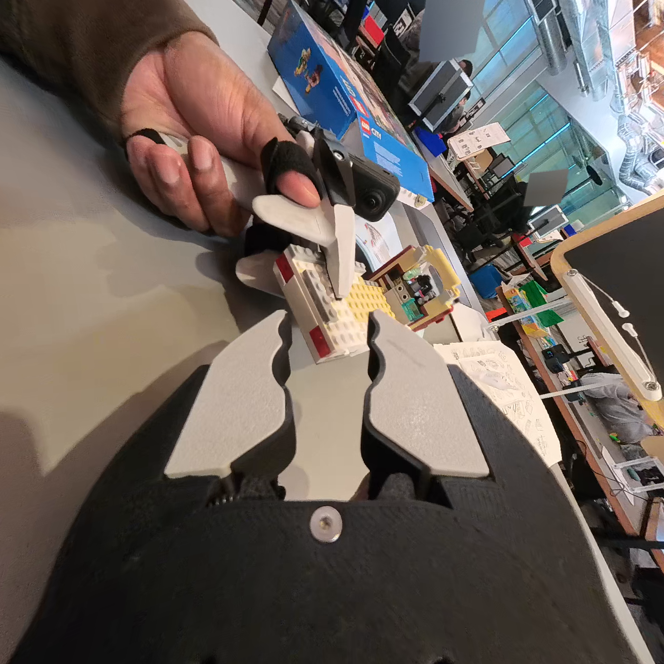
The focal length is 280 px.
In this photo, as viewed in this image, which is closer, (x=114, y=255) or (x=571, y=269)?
(x=114, y=255)

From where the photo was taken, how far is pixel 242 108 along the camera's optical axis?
0.162m

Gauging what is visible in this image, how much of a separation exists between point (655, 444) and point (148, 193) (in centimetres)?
190.3

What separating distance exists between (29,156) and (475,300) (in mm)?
662

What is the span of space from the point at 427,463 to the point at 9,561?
148 millimetres

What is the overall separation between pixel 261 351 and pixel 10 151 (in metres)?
0.201

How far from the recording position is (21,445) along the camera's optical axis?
4.40 inches

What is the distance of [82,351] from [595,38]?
24.954ft

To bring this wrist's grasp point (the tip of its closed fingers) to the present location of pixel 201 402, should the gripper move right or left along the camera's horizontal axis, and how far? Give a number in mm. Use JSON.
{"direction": "left", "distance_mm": 36}

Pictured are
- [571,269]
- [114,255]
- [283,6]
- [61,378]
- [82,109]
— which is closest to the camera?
[61,378]

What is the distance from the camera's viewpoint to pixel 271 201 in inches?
6.21

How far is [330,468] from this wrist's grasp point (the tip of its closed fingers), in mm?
116

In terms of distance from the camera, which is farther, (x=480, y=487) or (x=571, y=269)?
(x=571, y=269)

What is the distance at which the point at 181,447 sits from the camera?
0.067 meters

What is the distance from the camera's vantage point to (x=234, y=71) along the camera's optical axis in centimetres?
16.0

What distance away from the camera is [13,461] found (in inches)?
4.28

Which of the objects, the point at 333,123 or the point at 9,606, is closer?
the point at 9,606

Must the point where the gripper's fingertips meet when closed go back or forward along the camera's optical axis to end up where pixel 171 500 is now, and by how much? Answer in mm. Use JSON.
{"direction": "back", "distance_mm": 87}

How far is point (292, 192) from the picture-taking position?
0.524ft

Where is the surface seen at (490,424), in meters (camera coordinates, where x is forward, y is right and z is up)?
(0.073, 0.041, -0.024)

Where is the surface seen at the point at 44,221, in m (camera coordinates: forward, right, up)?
(0.153, -0.158, 0.061)

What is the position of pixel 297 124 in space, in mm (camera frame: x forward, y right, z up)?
(228, -28, 170)

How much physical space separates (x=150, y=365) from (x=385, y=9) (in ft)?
19.369

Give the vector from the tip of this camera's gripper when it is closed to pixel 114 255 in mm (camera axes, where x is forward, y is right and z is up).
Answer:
(24, -131, 38)

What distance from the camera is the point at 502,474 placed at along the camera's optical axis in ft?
0.202

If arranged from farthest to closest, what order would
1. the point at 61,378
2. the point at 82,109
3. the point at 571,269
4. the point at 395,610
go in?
the point at 571,269
the point at 82,109
the point at 61,378
the point at 395,610

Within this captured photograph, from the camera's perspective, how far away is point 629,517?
112.7cm
